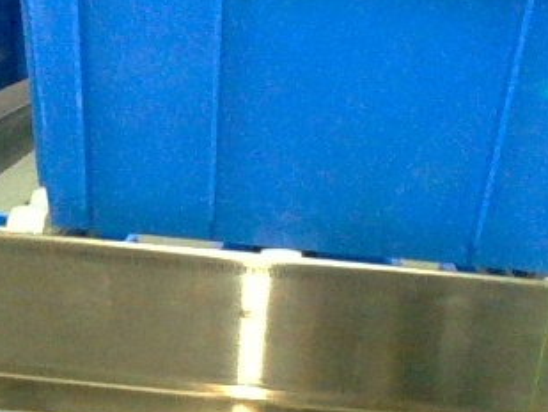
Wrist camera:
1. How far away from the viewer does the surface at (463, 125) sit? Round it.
35 cm
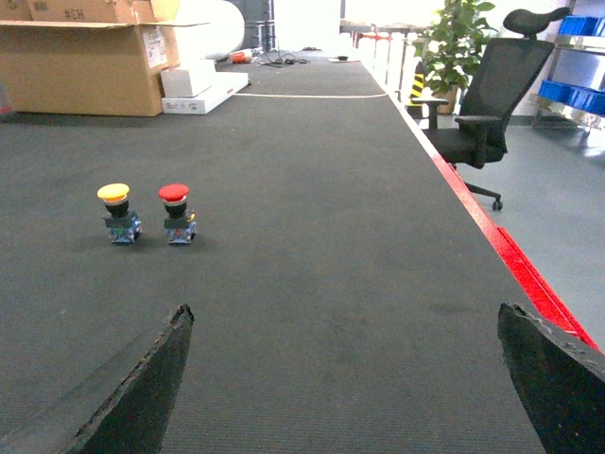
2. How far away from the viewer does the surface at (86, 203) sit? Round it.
64 cm
